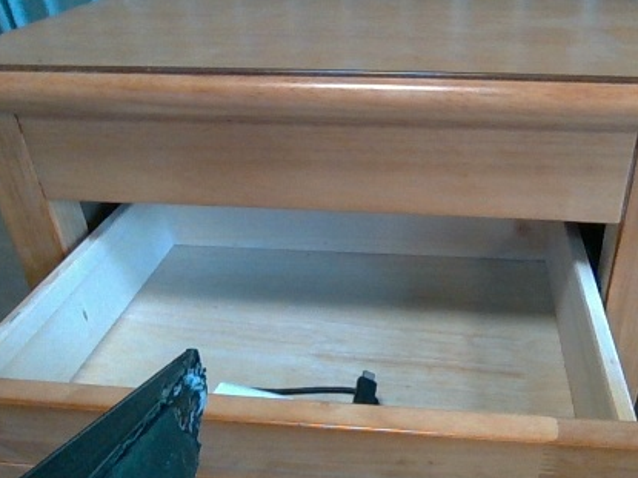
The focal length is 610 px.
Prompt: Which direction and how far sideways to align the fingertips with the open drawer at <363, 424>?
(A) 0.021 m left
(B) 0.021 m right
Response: (A) 0.021 m left

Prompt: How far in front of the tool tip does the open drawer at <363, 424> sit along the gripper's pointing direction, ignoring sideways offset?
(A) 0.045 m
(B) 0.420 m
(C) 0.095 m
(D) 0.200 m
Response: (C) 0.095 m

